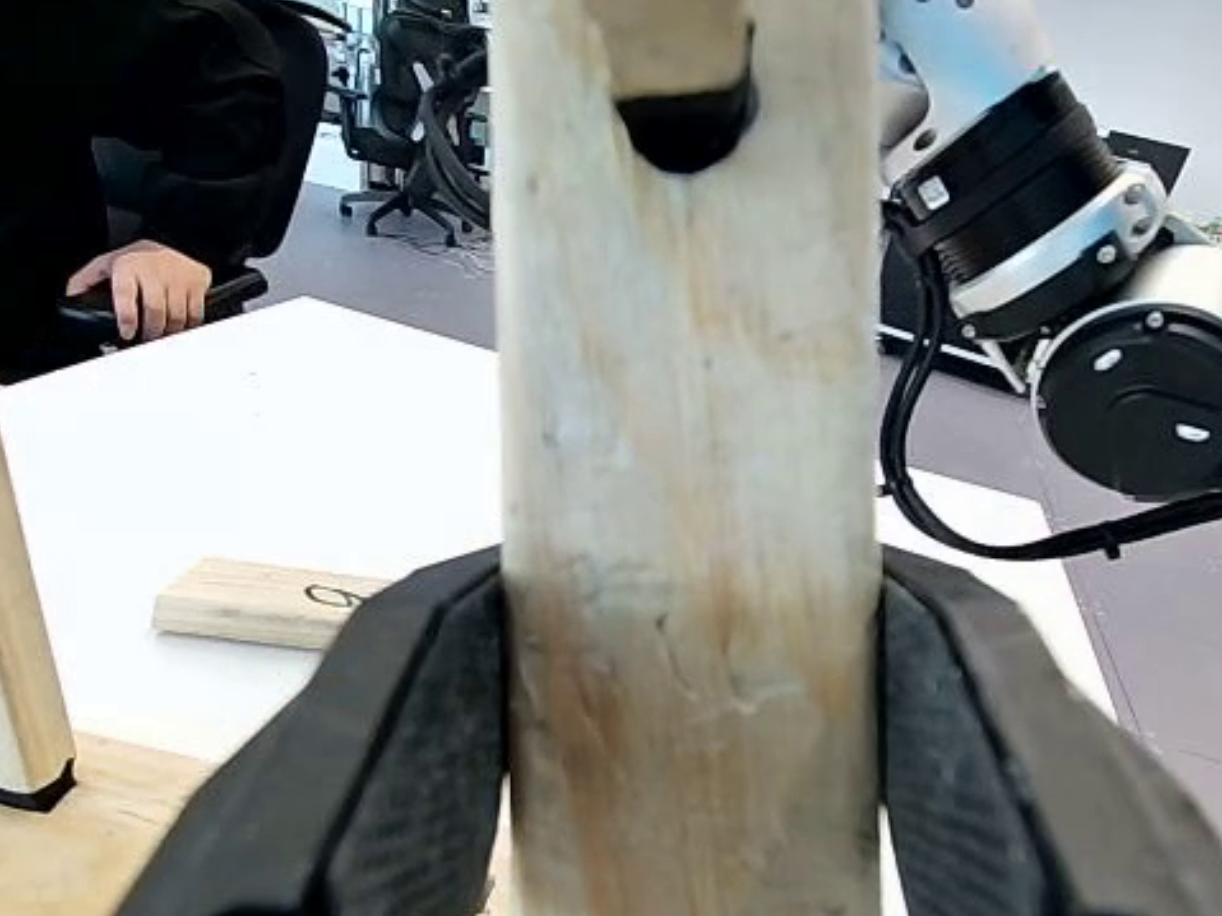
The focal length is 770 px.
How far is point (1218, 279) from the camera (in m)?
0.23
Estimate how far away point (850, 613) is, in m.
0.08
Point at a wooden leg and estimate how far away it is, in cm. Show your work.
Pixel: (684, 315)
Opposite edges: (502, 432), (864, 429)
Apparent size = √((864 - 502)² + (432 - 429)²) = 362 px
Physical size ≈ 3.7 cm
Depth = focal length × physical size / apparent size = 770 × 3.7 / 362 = 7.9 cm
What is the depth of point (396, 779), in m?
0.06
